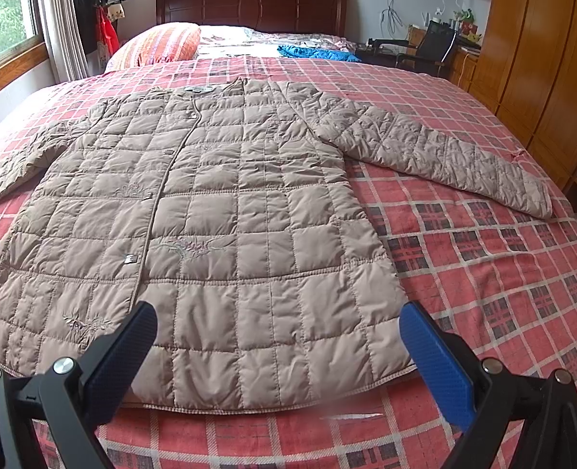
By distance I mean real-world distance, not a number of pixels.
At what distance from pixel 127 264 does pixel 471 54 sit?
247.3 centimetres

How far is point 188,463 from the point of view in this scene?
6.28 inches

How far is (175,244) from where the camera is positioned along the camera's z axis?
0.272 m

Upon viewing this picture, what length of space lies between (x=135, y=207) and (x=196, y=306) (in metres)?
0.152

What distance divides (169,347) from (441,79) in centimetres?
103.4

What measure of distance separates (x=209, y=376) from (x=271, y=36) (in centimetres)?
270.1

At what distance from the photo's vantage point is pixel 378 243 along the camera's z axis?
11.15 inches

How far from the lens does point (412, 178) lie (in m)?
0.390

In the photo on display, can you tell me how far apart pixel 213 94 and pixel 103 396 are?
0.544 meters

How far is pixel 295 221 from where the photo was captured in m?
0.298

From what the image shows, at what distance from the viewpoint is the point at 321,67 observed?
70.4 cm

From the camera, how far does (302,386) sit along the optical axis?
200 mm

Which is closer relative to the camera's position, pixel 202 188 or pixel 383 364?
pixel 383 364

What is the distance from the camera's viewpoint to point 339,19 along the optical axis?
2.237 meters

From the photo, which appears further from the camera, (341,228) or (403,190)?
(403,190)

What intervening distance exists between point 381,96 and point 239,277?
551mm

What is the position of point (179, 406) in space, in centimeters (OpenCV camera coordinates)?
(-7.9, 12.8, 18.1)

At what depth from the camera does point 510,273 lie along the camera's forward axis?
29.1 centimetres

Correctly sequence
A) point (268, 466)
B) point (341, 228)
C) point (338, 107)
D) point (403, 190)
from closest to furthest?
point (268, 466) < point (341, 228) < point (403, 190) < point (338, 107)

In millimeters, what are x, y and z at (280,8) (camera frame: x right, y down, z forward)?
(-57, -2071, 2150)

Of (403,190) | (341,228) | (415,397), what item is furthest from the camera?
(403,190)

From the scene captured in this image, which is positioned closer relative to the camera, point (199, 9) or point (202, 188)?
point (202, 188)

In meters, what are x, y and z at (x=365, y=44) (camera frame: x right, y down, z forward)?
(0.805, -1.918, 2.483)
